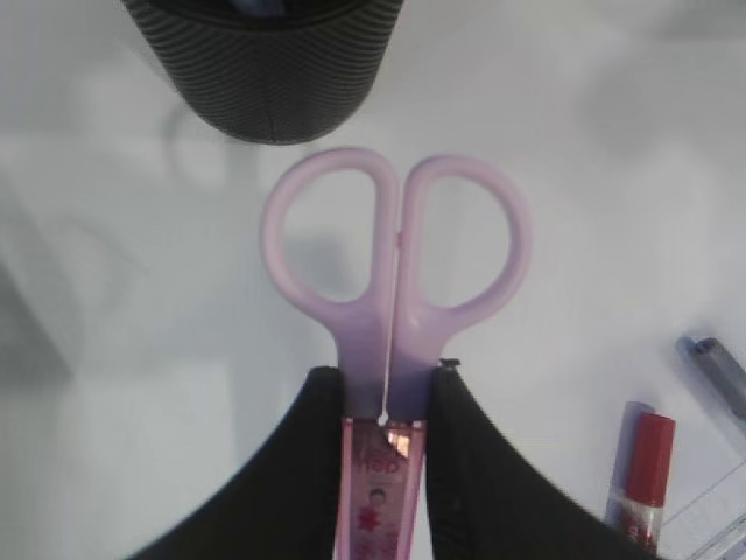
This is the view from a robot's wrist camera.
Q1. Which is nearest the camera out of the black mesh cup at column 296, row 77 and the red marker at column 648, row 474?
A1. The black mesh cup

